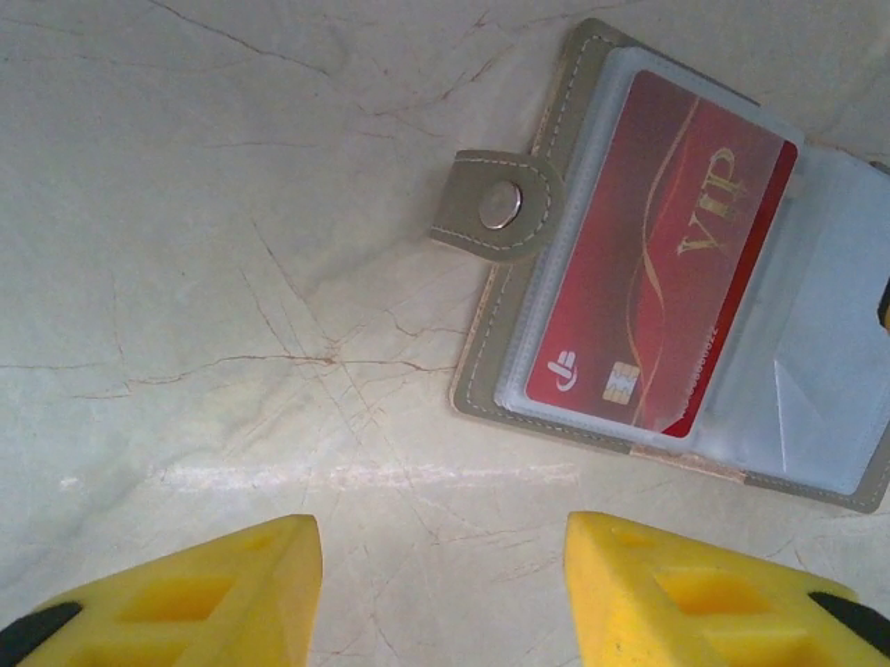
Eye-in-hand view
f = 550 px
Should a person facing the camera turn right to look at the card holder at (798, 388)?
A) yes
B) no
B

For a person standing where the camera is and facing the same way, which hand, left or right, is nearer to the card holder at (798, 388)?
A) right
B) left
A

